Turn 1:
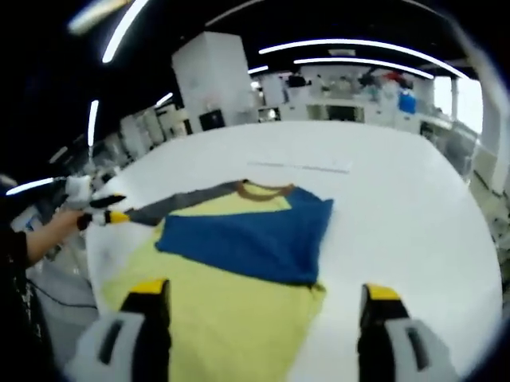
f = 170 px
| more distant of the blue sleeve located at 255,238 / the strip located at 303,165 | strip |
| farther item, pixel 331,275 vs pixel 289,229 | pixel 289,229 |
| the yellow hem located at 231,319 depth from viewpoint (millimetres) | 165 |
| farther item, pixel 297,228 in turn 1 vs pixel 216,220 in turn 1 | pixel 216,220 in turn 1 |
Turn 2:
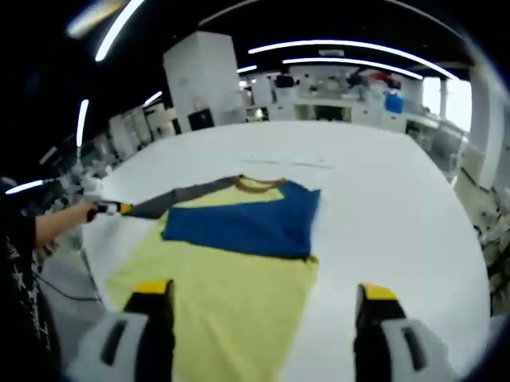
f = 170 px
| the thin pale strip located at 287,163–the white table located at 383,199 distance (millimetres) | 289 |
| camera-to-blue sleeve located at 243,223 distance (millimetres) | 304 |
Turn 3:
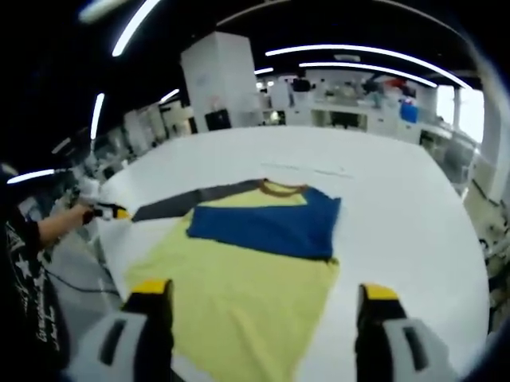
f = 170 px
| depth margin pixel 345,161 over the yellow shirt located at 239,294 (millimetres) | 289 |
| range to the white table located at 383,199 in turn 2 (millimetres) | 297 |
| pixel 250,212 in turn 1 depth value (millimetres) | 312 |
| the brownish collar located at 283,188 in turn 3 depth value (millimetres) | 423 |
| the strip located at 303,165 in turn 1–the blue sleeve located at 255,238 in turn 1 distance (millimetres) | 262 |
